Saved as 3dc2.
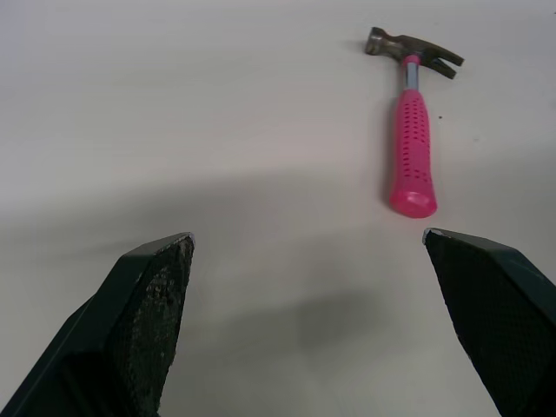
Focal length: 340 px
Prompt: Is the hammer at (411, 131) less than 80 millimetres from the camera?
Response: No.

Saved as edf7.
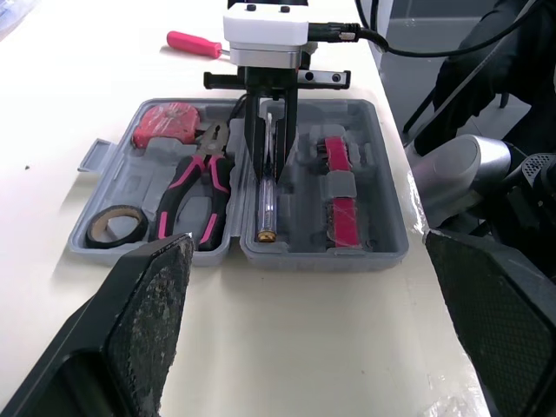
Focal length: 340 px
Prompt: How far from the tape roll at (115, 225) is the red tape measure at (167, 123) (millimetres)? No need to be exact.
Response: ~117 millimetres.

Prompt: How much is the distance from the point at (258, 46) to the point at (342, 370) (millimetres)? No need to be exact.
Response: ~196 millimetres.

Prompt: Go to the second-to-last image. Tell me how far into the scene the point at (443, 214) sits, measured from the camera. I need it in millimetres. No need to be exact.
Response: ~171 millimetres.

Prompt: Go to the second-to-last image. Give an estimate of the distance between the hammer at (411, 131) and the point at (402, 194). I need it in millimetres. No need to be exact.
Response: ~44 millimetres.

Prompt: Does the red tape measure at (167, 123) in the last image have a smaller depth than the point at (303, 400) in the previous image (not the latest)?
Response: No.

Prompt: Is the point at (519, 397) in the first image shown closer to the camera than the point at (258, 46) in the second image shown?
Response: Yes.

